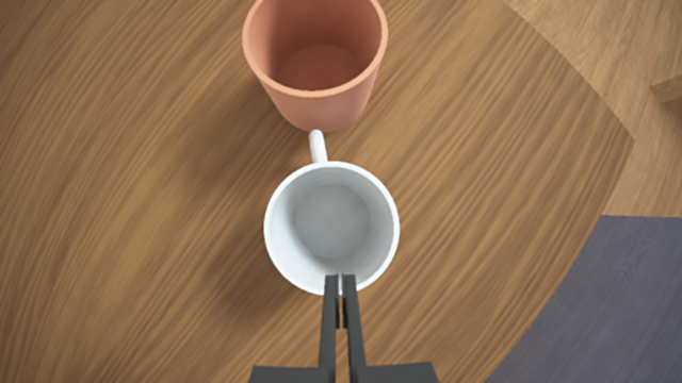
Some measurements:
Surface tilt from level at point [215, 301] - 0°
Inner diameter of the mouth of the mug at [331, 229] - 83 mm
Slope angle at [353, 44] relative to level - 89°
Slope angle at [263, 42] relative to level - 90°
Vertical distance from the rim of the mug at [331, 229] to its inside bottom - 89 mm
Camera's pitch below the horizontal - 88°
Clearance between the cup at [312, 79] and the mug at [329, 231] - 9 mm
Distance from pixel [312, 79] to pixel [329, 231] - 145 mm
